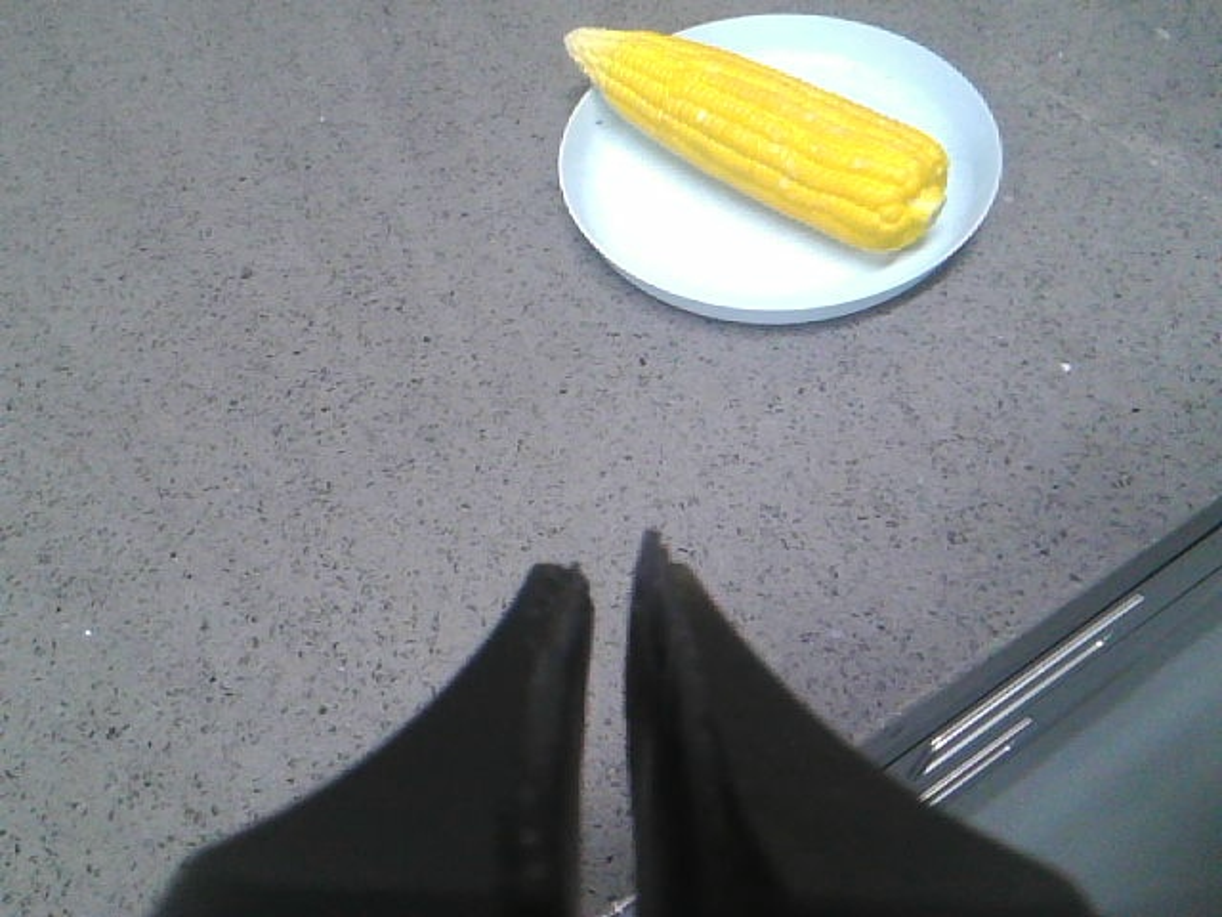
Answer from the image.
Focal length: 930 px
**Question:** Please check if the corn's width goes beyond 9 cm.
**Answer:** No.

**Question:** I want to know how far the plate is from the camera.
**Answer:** Approximately 39.3 cm.

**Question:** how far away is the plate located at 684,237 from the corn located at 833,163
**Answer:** Approximately 6.9 cm.

